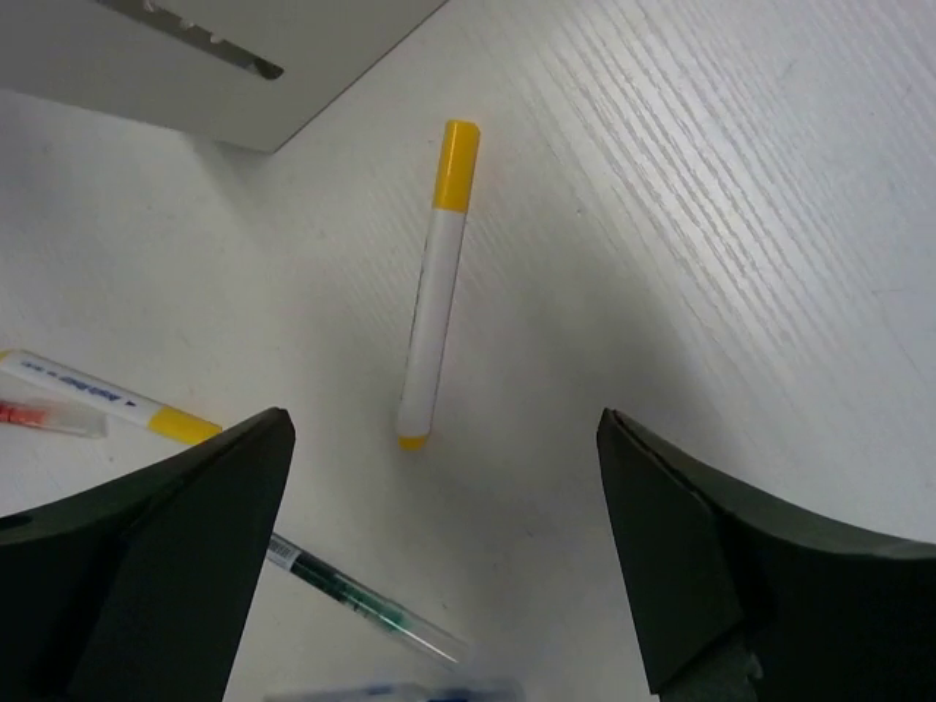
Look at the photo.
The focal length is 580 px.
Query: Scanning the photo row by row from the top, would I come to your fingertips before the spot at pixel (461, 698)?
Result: yes
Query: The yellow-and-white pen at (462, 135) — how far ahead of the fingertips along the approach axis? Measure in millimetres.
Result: 103
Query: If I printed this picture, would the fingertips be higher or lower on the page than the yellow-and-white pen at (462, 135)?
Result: lower
